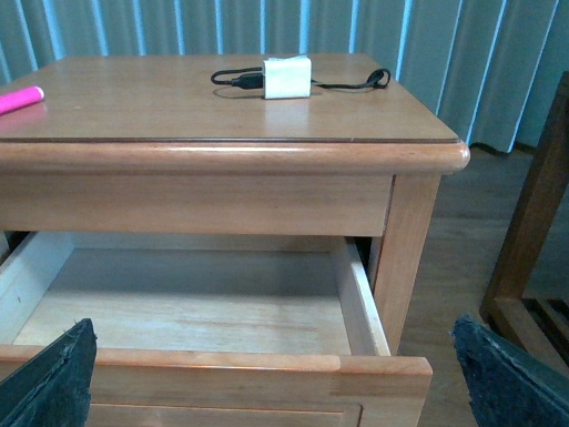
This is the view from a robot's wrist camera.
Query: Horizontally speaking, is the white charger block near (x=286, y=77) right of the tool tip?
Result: Yep
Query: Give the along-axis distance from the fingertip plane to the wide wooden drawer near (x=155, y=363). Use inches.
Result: That'd be 4.9 in.
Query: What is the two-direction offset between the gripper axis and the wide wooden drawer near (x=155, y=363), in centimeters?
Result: Shift 5.7 cm left and 14.4 cm down.
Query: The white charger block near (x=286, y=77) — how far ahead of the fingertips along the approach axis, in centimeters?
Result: Around 38.6 cm to go.
